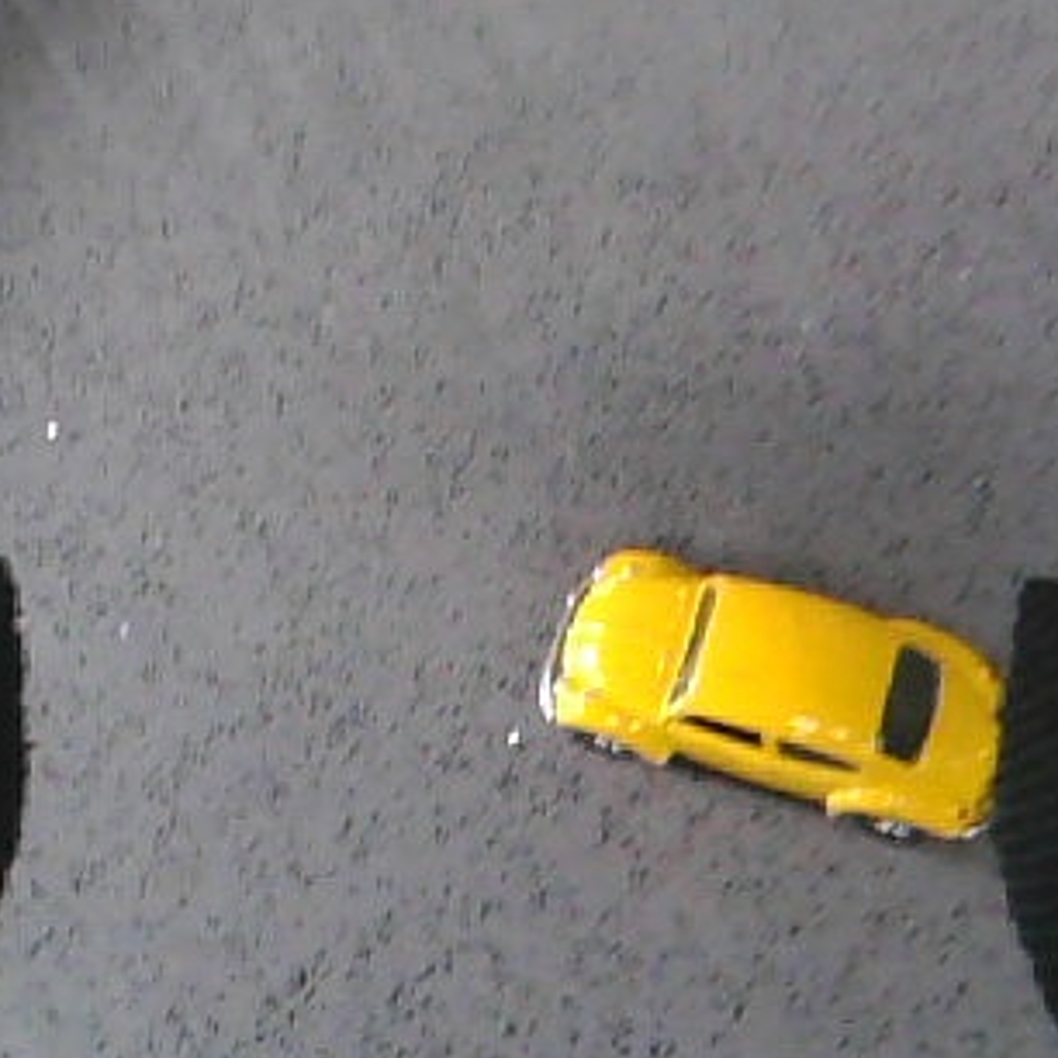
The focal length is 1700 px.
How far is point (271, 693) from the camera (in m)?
0.456
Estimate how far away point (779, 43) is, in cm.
53.9
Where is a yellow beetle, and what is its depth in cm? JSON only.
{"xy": [824, 700], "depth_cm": 38.8}
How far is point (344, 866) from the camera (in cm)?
42.5
